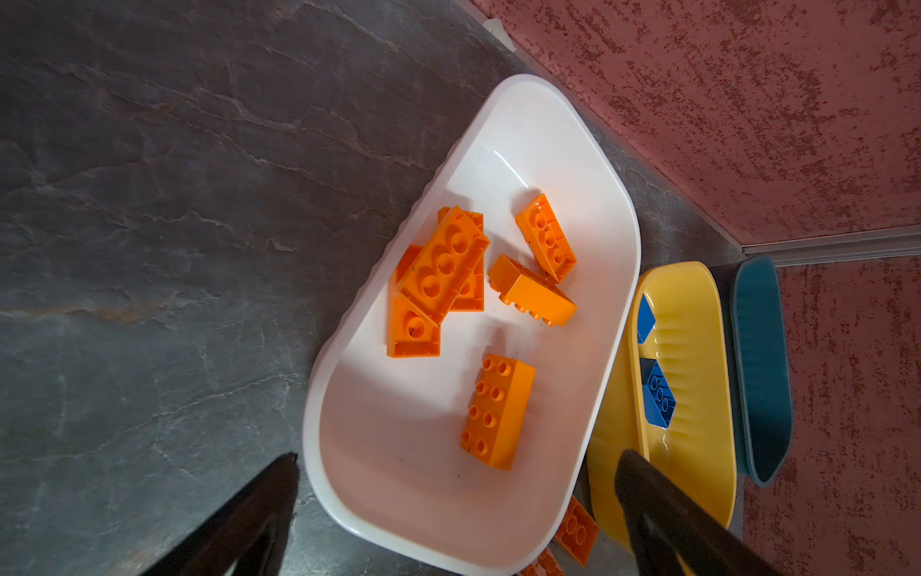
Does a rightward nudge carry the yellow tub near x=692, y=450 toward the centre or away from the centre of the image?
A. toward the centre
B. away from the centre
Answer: B
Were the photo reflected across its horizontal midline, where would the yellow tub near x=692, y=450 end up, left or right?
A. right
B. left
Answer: A
